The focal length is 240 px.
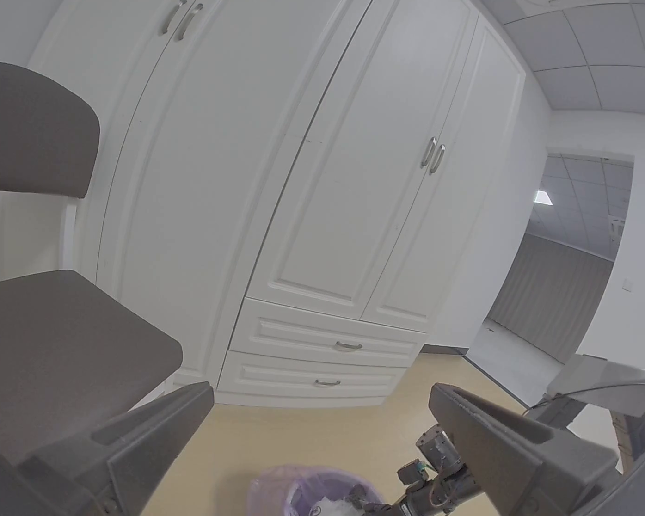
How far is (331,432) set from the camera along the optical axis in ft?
2.604

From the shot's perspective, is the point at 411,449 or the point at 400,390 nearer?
the point at 411,449

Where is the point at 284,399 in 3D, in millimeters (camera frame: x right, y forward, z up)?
(-145, 812, -535)

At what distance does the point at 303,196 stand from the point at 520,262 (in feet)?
21.050

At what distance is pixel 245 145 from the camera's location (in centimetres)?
52.2

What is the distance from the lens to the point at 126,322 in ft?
1.092

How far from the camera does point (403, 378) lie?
138.6 cm

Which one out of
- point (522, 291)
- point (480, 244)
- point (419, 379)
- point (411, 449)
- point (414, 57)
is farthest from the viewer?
point (522, 291)

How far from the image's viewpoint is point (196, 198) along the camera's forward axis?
51.8 centimetres

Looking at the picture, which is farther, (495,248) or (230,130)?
(495,248)

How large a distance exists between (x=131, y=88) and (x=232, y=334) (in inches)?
27.18

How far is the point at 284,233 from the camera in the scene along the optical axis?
2.042 feet

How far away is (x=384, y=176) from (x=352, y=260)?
26.9 centimetres

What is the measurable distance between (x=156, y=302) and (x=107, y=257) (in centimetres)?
17.2

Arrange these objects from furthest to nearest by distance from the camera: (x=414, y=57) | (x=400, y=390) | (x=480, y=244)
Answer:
(x=480, y=244), (x=400, y=390), (x=414, y=57)

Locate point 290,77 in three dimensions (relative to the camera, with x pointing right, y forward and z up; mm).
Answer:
(-77, 505, 441)

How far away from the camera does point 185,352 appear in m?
0.616

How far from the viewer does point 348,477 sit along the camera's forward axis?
405 millimetres

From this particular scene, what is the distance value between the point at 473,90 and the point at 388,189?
55.1 centimetres

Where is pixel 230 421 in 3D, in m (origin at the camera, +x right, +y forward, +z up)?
(-0.311, 0.671, -0.551)

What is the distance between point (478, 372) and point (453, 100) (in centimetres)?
230.7

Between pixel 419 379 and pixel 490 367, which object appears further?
pixel 490 367

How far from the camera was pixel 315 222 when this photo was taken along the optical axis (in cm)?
64.5
